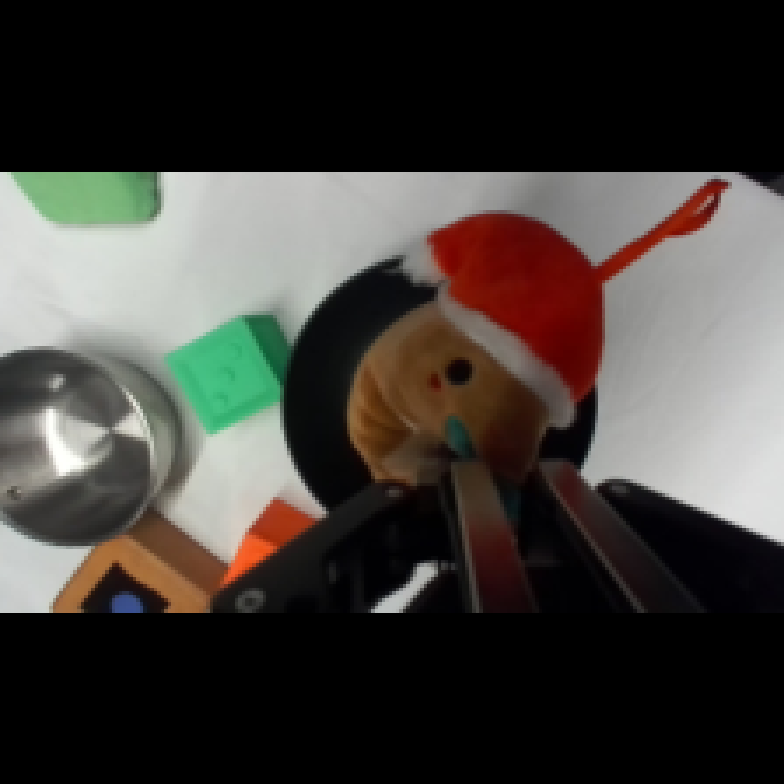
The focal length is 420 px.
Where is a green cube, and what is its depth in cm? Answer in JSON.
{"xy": [229, 369], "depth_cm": 25.3}
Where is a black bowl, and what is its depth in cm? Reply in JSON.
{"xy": [320, 358], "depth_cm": 25.9}
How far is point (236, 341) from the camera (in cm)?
24.8
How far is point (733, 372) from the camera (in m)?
0.28
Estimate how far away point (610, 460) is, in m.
0.30
